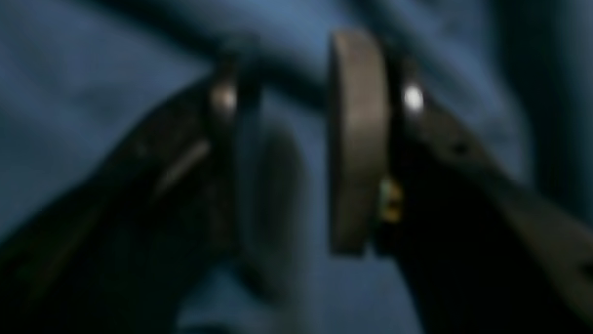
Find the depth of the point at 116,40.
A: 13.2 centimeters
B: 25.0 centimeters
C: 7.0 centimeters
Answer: A: 13.2 centimeters
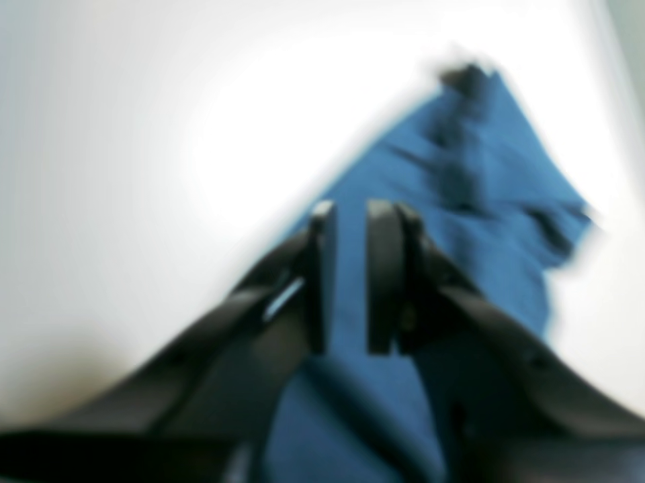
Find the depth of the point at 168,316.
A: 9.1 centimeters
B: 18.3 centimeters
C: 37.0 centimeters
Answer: B: 18.3 centimeters
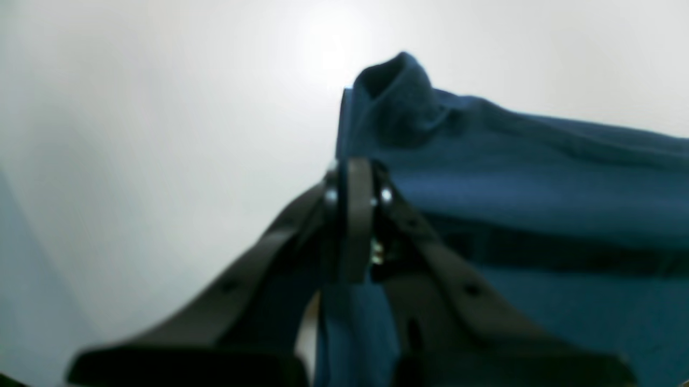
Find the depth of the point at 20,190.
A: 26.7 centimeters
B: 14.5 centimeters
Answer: B: 14.5 centimeters
